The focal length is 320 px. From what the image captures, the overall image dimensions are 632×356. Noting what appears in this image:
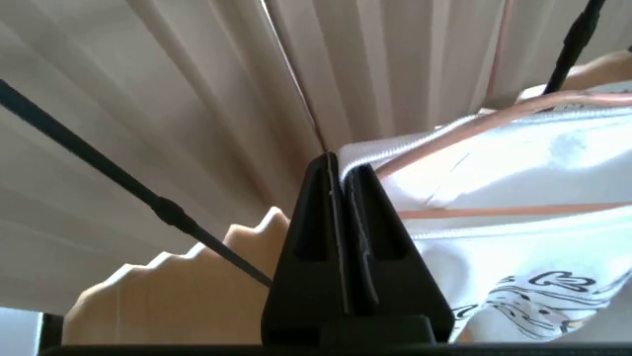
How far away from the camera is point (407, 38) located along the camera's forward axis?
0.929 meters

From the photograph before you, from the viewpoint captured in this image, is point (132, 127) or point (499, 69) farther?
point (499, 69)

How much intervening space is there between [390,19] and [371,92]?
0.241m

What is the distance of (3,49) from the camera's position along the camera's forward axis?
631 mm

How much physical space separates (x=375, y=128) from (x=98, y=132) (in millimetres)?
882

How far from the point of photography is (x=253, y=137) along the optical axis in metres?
1.032

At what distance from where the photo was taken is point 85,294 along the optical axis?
4.616 ft

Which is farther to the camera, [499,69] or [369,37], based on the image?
[499,69]

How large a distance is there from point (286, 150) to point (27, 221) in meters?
0.843

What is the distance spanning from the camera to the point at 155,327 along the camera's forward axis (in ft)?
4.394

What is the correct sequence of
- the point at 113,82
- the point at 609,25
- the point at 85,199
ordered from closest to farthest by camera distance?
1. the point at 113,82
2. the point at 85,199
3. the point at 609,25

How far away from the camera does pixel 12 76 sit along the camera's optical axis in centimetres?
66.5

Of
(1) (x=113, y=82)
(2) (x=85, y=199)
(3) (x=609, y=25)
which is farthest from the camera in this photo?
(3) (x=609, y=25)

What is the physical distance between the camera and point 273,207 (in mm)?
1391

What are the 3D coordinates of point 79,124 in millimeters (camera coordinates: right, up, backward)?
(-594, 139, -794)

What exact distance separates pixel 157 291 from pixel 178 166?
0.733 m

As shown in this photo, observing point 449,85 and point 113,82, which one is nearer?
point 113,82

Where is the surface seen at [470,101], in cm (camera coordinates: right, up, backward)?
(61.7, 31.1, -127.0)

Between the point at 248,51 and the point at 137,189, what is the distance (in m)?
0.492

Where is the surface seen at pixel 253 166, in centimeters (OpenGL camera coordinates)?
(-22.0, 4.5, -113.6)

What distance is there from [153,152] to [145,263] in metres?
0.668

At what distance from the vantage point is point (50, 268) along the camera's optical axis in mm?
1193

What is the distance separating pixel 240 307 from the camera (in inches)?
50.81
